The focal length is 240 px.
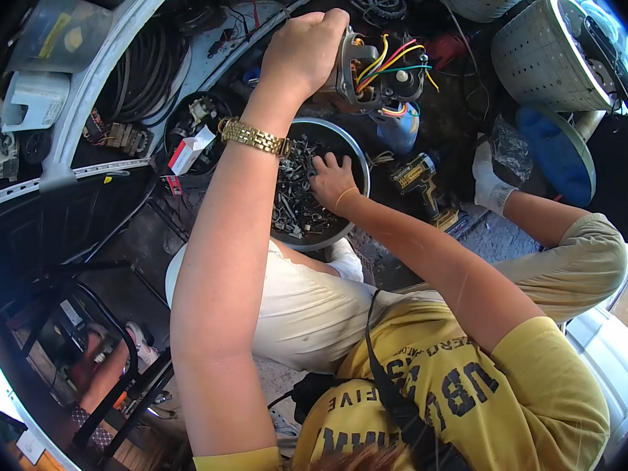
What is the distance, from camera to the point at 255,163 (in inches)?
6.30

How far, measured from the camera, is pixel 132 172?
0.56 meters

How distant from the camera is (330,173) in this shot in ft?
1.49

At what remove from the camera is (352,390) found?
20.7 centimetres

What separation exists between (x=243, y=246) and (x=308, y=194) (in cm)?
37.2

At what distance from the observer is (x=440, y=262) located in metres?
0.28

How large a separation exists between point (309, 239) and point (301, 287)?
31.2cm

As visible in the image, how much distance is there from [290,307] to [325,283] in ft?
0.24

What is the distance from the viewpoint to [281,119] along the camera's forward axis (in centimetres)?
16.2

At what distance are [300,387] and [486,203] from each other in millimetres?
558

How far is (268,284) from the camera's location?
25.3cm

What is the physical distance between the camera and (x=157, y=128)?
549 millimetres

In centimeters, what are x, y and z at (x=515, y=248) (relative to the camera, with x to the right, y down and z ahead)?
(65.0, 4.2, 58.0)

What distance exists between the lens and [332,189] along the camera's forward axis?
1.457 feet

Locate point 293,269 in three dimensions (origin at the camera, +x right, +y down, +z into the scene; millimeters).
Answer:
(-24, 40, 285)

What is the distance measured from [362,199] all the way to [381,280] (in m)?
0.35

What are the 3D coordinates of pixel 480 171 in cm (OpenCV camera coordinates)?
(39.6, -15.2, 46.5)

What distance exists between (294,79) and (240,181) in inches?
3.33
